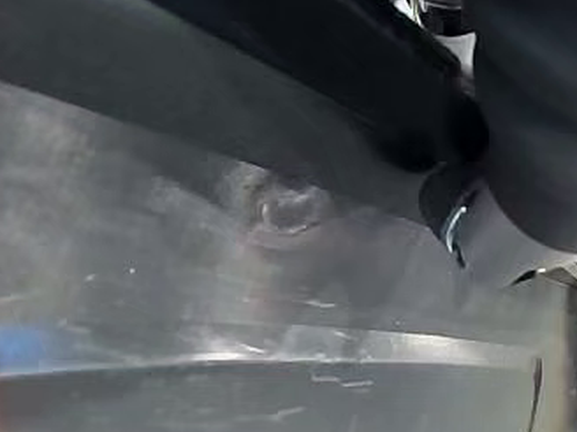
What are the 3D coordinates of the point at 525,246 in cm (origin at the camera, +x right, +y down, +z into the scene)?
(4.2, 0.5, 9.3)

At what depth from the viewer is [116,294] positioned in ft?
0.314

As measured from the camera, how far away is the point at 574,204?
72mm

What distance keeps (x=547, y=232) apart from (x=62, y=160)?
7.5cm

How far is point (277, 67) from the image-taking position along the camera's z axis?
105 millimetres

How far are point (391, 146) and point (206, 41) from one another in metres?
0.046

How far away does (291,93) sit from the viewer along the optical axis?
110 millimetres

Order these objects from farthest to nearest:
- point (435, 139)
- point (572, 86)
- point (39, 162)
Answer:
1. point (435, 139)
2. point (39, 162)
3. point (572, 86)

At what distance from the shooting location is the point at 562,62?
0.191 feet

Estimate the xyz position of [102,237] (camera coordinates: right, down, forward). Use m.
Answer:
(-0.029, 0.004, 0.095)

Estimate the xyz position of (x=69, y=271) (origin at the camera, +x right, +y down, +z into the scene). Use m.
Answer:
(-0.033, 0.009, 0.092)

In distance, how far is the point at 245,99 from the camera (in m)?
0.105

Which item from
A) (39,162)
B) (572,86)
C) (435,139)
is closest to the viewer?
(572,86)

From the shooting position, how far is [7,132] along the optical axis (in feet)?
0.284

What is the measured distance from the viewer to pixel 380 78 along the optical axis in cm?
10.4

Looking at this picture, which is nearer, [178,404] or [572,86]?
[572,86]

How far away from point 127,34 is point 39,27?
1.2cm

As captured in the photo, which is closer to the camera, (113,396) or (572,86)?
(572,86)

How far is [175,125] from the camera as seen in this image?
0.324ft

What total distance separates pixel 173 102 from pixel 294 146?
25mm

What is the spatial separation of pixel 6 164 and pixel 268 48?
4.4 centimetres

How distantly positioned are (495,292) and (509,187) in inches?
3.83
